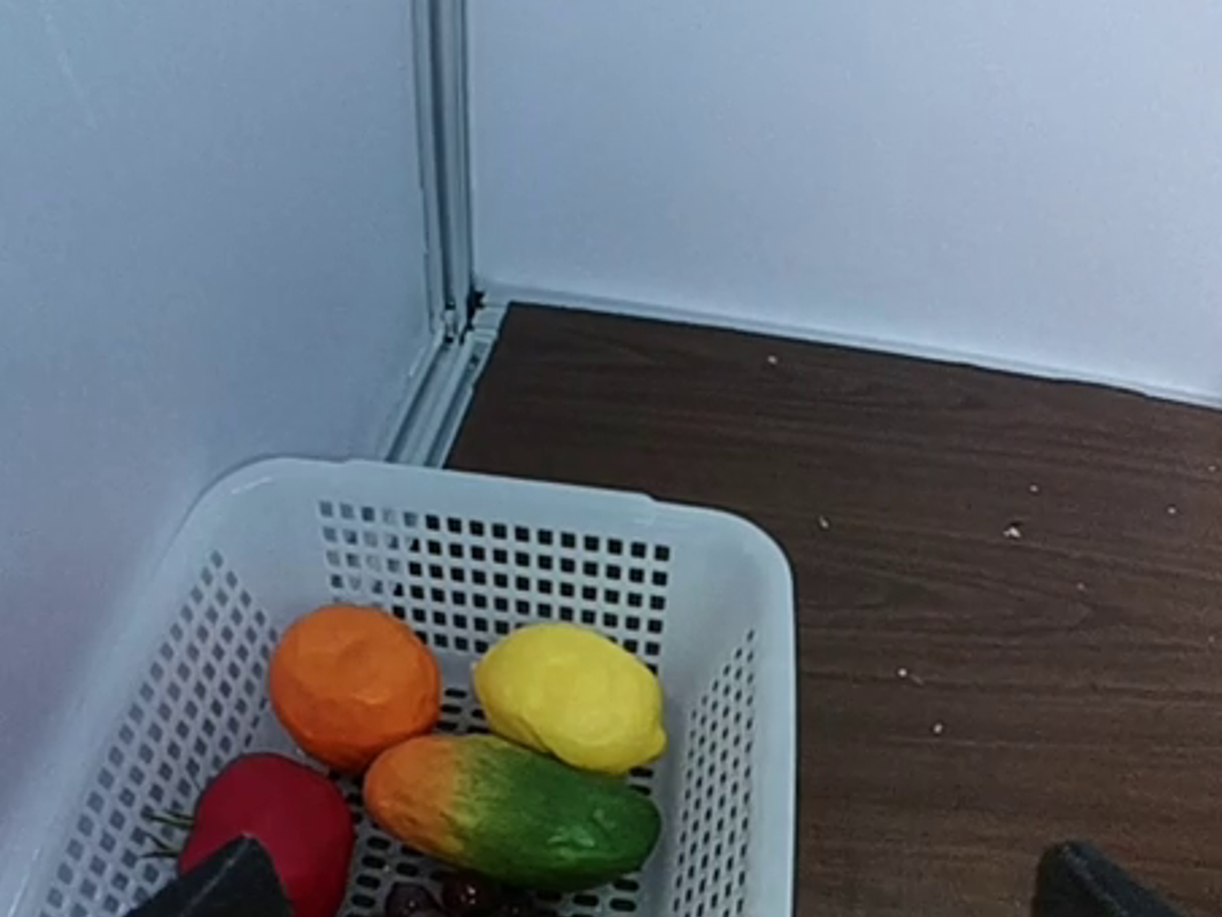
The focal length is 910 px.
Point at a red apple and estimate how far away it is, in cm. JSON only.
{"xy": [276, 826], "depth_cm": 29.8}
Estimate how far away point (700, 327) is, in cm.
67.3
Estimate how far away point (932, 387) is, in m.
0.643
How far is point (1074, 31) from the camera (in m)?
0.521
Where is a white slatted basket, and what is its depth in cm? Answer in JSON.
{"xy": [546, 503], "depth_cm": 38.9}
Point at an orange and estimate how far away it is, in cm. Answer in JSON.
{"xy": [352, 678], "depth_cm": 36.6}
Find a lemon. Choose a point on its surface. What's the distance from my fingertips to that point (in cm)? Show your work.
Where the fingertips would meet: at (659, 903), depth: about 9.3 cm
Lemon: at (567, 694), depth: about 36.5 cm
Ahead = object depth - fingertip depth = 36.5 - 9.3 = 27.2 cm
Right of the fingertips: about -3.5 cm
Down from the fingertips: about 5.5 cm
Total distance = sqrt(ahead^2 + right^2 + down^2) = sqrt(27.2^2 + (-3.5)^2 + 5.5^2) = 28.0 cm
